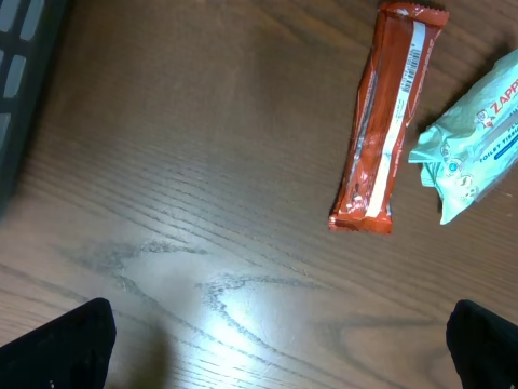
The side offset from the fingertips to the teal pack near <506, 113> works out to 6 in to the right.
The teal pack near <506, 113> sits 10 in from the camera.
Seen from the hand camera, aiming at the teal pack near <506, 113> calls for a shift up.
